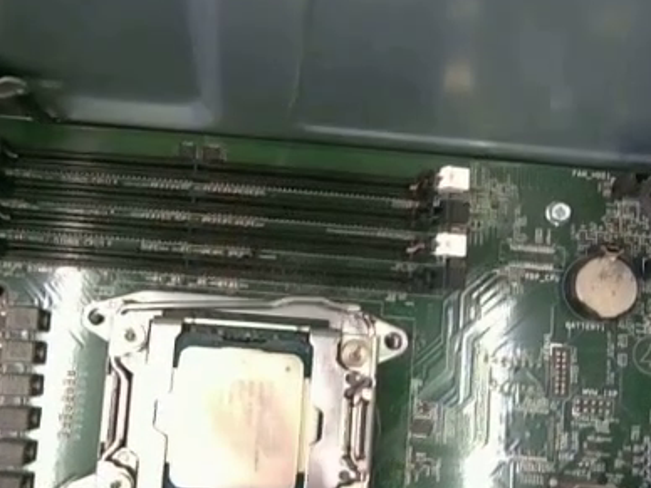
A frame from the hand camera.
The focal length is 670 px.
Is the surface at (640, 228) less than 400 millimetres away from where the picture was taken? yes
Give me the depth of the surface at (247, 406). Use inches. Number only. 7.7
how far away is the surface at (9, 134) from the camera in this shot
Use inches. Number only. 8.2
